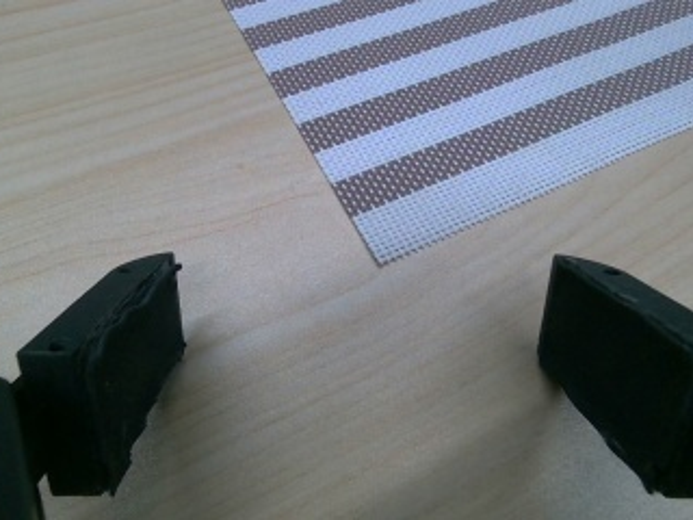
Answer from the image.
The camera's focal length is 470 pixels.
Q1. Does pixel x=282, y=213 fall at a range of less than 23 cm from the camera?
A1. yep

Q2. what is distance between pixel x=395, y=417 and pixel x=600, y=100
A2. About 11.2 cm apart.

Q3. Pixel x=282, y=213 to pixel x=157, y=144, how far?
A3. Around 4.3 cm, point to point.

